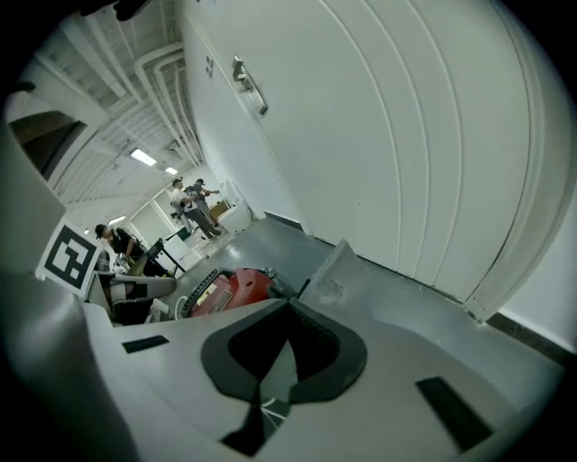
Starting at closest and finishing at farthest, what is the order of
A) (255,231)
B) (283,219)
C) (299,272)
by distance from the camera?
(299,272)
(283,219)
(255,231)

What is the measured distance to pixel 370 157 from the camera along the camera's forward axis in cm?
32.6

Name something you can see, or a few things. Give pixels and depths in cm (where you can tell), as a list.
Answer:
- vacuum (232, 287): 24.5 cm
- bag (338, 274)

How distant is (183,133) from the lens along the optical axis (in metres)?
2.115

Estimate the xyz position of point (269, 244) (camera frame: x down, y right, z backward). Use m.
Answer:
(0.113, -0.181, -1.210)

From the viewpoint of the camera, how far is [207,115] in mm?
1201

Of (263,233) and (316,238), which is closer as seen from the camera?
(316,238)

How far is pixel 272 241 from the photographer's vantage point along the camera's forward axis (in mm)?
1209

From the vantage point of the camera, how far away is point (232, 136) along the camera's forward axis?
3.406 ft

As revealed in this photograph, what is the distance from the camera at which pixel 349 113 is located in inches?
11.03

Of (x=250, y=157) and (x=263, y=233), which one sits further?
(x=263, y=233)

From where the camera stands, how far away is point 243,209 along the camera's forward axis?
2577 mm

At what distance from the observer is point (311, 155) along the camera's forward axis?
1.635 ft

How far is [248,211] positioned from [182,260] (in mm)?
2649

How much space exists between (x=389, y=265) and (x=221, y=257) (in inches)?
60.89

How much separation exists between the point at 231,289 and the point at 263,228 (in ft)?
4.264

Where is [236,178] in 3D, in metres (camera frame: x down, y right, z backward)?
(-0.821, -0.811, -1.951)

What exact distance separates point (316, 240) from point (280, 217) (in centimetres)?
54.5
